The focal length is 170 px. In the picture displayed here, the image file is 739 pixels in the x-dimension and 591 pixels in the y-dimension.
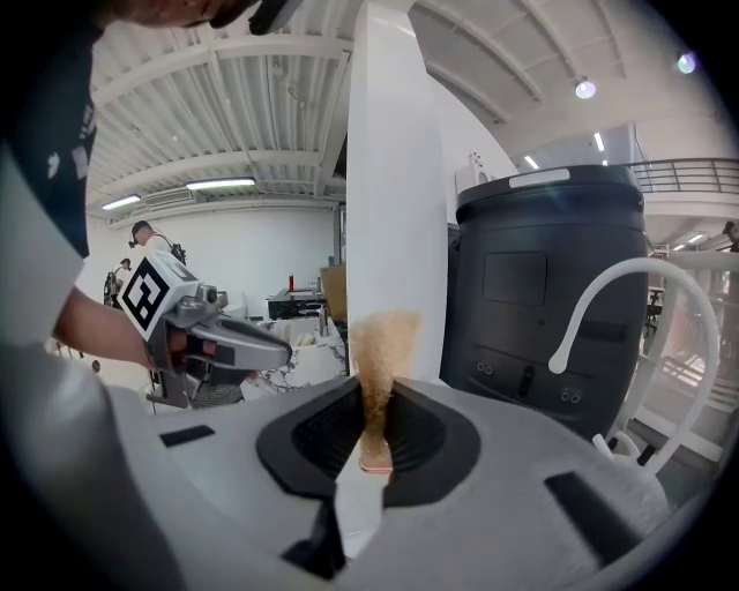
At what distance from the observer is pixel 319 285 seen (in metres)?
1.90

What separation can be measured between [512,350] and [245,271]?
4.48m

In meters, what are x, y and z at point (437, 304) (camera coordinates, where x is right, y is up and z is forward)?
(0.179, -0.046, 0.471)

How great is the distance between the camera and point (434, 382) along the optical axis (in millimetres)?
438

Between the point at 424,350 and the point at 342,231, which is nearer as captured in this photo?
the point at 424,350

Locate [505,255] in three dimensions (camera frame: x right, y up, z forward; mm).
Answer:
(329, 81, 370)

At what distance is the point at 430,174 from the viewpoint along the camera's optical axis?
1.382 feet

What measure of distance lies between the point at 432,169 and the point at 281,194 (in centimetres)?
425.3

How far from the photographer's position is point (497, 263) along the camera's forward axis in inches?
15.40

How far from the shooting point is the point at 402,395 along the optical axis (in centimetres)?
8.2

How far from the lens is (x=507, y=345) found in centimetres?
36.8

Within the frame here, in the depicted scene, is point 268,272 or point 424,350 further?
point 268,272

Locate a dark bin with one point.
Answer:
(547,277)

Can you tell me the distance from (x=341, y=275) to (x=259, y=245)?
10.415 ft

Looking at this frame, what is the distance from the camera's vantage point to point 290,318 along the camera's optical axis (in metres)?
1.41

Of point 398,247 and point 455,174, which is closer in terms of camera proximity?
point 398,247

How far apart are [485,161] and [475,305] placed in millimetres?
2410

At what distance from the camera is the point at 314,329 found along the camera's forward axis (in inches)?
36.30
